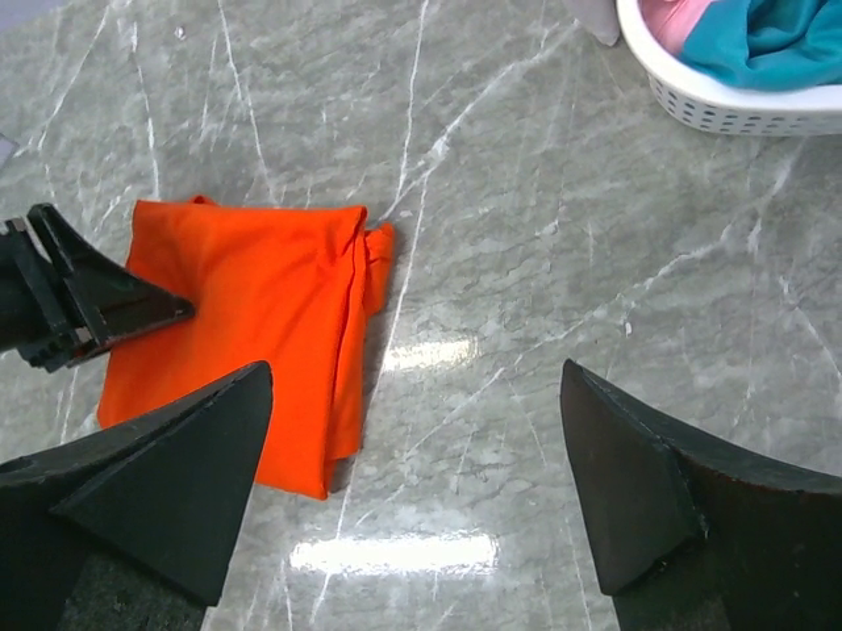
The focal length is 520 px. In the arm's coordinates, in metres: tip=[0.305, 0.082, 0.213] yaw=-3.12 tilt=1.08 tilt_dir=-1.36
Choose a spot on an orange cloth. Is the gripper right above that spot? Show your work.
Orange cloth: pixel (284, 285)
Where the gripper would land: (526, 391)
Error right in the picture ≈ -0.167 m
Error up in the picture ≈ 0.076 m
Picture right, in the arm's axes = (cos(yaw), sin(yaw)) = (cos(-3.12), sin(-3.12)) = (-1.000, -0.022)
Picture up, in the arm's axes = (-sin(yaw), cos(yaw)) = (0.022, -1.000)
Move = error right × picture right + error up × picture up = -0.167 × (-1.000, -0.022) + 0.076 × (0.022, -1.000) = (0.169, -0.072) m
Goal = tip + move = (0.305, 0.082) + (0.169, -0.072) = (0.474, 0.010) m
Length of the move = √(0.169² + (-0.072)²) = 0.184 m
Lined up (within 0.02 m)? 0.184 ≥ 0.02, so no
